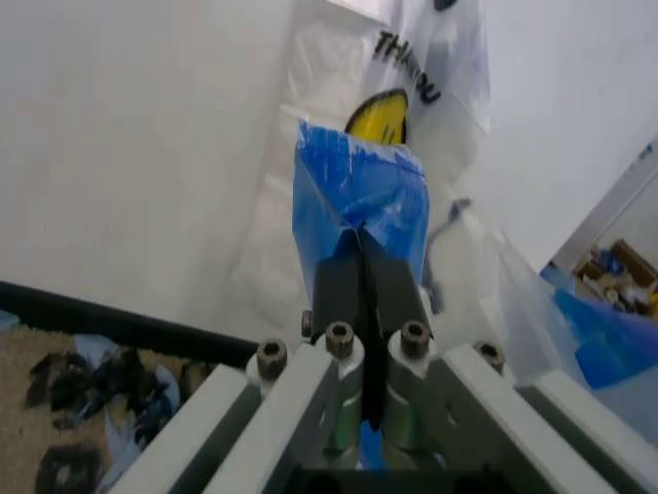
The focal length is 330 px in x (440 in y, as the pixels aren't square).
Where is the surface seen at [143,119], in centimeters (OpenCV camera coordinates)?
(-20.3, -10.5, 36.0)

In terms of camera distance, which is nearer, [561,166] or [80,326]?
[80,326]

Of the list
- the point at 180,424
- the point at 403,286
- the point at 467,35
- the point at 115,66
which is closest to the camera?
the point at 180,424

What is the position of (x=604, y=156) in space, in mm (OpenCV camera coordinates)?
(461, -116, 557)

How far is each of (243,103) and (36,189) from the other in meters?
0.242

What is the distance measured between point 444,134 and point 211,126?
29.2 cm

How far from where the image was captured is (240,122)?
1.258 ft

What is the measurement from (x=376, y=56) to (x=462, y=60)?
0.432 ft

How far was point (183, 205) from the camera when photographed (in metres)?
0.409

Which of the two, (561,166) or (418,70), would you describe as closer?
(418,70)

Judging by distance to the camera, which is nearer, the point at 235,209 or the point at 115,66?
the point at 115,66

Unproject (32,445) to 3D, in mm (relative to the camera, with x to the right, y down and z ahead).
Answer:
(-318, 157, 351)

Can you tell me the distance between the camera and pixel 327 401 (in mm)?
76

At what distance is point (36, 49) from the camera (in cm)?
31.2

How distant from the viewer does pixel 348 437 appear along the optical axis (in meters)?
0.089

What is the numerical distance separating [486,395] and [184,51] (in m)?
0.372

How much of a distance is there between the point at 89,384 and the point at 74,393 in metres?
0.016

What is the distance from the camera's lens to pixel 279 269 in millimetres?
365

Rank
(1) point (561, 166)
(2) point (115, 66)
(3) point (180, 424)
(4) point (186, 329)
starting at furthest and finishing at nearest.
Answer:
(1) point (561, 166) > (4) point (186, 329) > (2) point (115, 66) > (3) point (180, 424)

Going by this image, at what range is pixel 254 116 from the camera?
0.382 metres

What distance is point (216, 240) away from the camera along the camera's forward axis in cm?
43.3

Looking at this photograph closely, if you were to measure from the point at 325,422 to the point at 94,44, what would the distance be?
1.242 ft

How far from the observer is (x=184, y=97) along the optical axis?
0.359 metres
